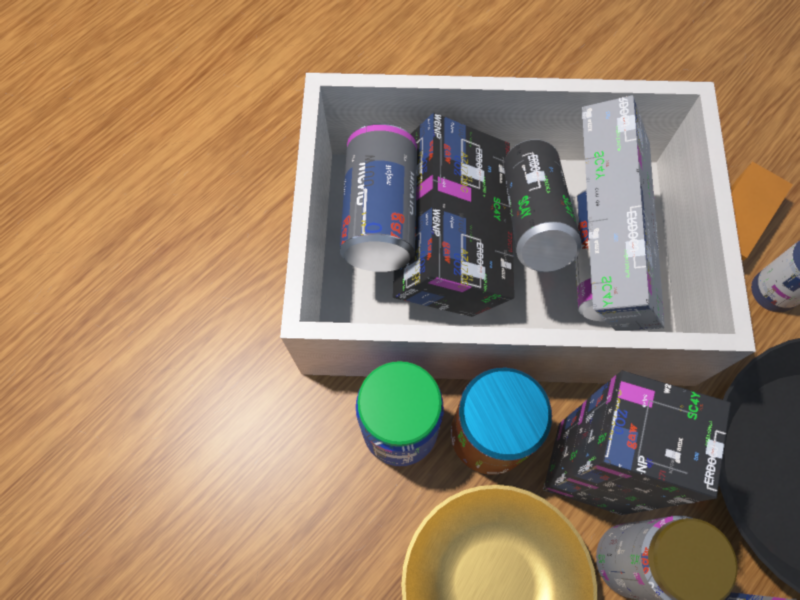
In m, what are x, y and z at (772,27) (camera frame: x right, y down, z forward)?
(0.440, -0.322, 0.807)

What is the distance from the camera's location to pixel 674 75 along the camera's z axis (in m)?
0.78

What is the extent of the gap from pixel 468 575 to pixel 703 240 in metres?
0.36

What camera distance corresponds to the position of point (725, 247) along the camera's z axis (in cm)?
57.6

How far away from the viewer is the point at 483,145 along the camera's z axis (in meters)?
0.66

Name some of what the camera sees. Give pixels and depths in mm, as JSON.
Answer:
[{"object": "can", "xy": [379, 198], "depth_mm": 585}]

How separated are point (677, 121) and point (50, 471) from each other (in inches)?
26.94

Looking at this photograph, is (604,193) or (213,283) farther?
(213,283)

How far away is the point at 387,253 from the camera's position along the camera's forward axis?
1.943 ft

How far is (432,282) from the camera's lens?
0.60 meters

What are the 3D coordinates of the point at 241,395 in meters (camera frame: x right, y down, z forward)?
(-0.152, 0.092, 0.656)

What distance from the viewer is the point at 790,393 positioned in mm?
650

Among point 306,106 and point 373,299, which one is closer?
point 306,106

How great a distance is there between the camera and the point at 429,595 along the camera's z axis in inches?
22.89

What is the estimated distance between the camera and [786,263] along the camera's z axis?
24.71 inches

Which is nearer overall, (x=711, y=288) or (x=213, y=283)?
(x=711, y=288)

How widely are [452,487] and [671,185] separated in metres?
0.37

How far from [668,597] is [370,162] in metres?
0.41
